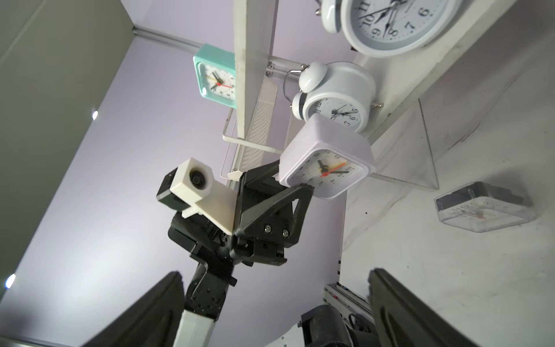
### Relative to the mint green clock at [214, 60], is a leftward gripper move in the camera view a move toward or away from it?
Toward.

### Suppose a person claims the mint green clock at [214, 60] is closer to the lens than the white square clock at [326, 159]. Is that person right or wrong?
Wrong.

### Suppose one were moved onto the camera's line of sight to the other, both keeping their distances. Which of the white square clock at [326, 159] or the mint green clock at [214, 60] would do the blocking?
The white square clock.

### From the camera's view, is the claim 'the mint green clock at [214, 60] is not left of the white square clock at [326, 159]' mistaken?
Yes.

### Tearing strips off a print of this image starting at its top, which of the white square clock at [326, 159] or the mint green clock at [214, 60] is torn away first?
The mint green clock.

